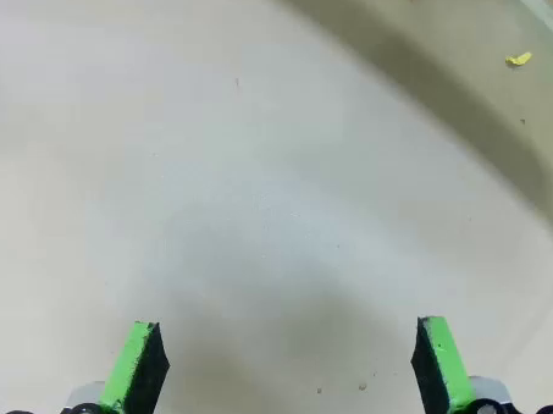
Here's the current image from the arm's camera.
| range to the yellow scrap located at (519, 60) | 28 cm. |
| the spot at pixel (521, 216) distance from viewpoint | 27 cm. |
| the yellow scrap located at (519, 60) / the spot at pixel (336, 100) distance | 15 cm. |
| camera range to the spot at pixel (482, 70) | 27 cm. |
